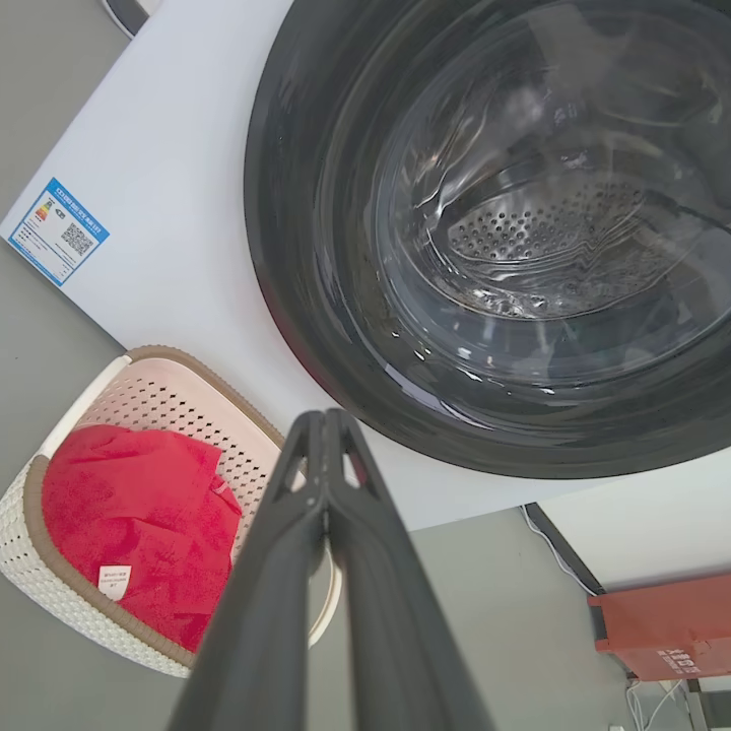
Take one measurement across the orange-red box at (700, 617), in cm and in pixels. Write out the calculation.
Actual size: about 34.4 cm
Opposite edges: (695, 579), (710, 676)
Apparent size = sqrt((710 - 695)^2 + (676 - 579)^2) = 98 px
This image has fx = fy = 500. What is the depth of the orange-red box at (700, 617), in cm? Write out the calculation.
Distance = focal length * actual size / apparent size = 500 * 34.4 / 98 = 175.5 cm
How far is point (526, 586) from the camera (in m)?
1.46
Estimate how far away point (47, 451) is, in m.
0.37
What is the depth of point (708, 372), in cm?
42.6
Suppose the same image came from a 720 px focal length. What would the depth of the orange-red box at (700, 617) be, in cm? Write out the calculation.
Distance = focal length * actual size / apparent size = 720 * 34.4 / 98 = 252.7 cm
